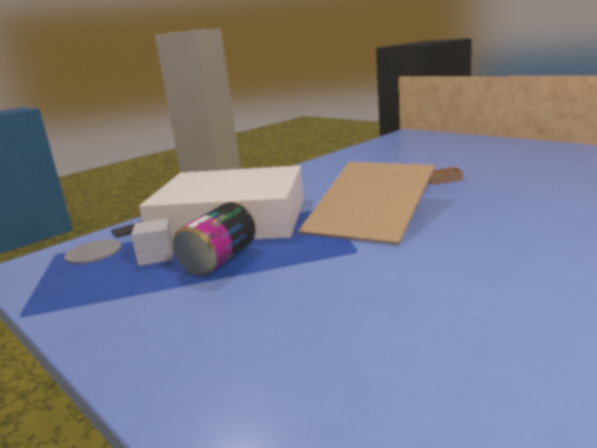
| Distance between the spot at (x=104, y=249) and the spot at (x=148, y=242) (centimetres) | 12 |
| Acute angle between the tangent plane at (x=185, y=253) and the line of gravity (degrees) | 0 |
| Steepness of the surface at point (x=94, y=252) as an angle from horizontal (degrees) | 1 |
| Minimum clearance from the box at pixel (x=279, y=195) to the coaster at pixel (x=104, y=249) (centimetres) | 4 |
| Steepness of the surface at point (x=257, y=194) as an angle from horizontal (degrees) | 1 |
